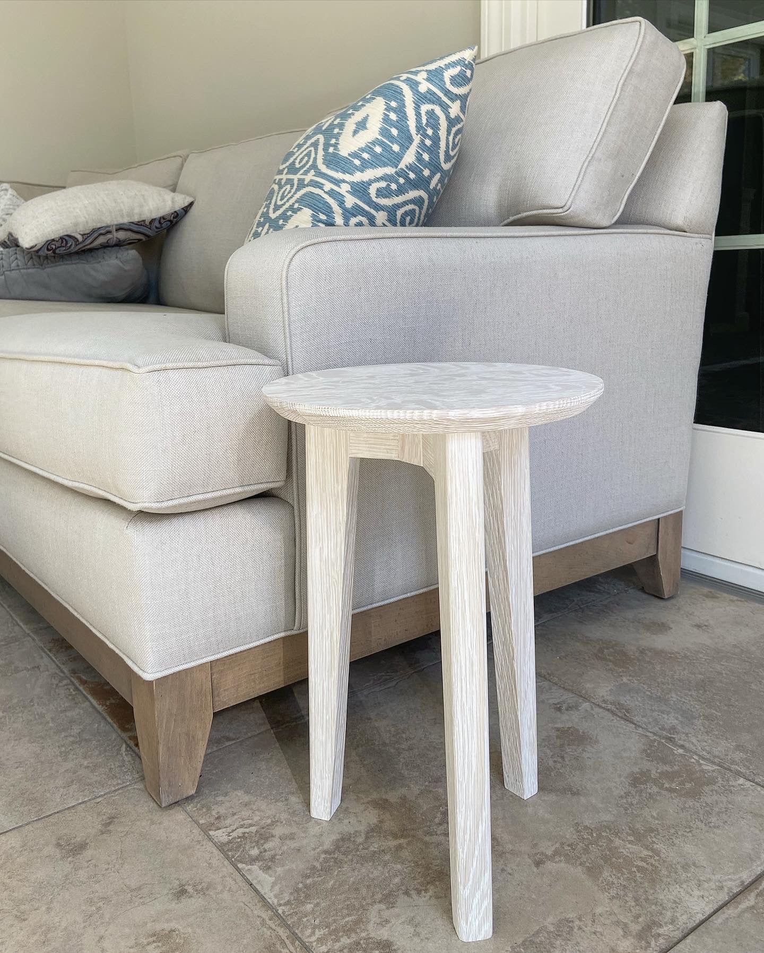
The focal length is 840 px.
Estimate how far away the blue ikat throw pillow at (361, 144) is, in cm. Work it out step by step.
Edges: (246, 241), (467, 104)
Physical span ~ 35.9 cm
Span in pixels = sqrt((467 - 246)**2 + (241 - 104)**2) = 260 px
Depth = focal length * physical span / span in pixels = 840 * 35.9 / 260 = 116.0 cm
